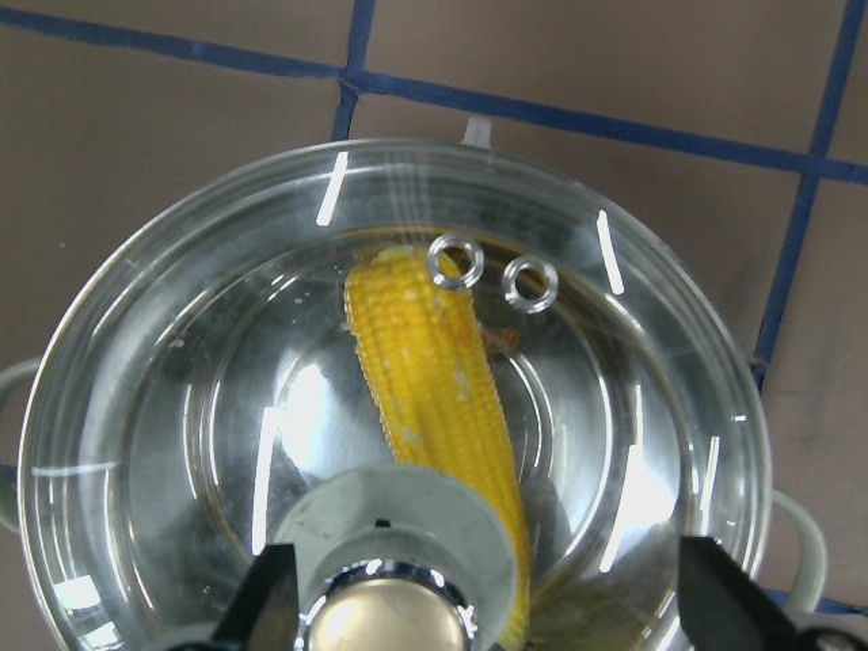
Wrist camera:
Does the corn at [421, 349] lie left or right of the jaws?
left

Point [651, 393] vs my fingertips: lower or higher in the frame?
higher

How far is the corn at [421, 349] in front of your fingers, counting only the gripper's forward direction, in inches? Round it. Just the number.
3

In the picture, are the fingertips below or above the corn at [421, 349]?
below

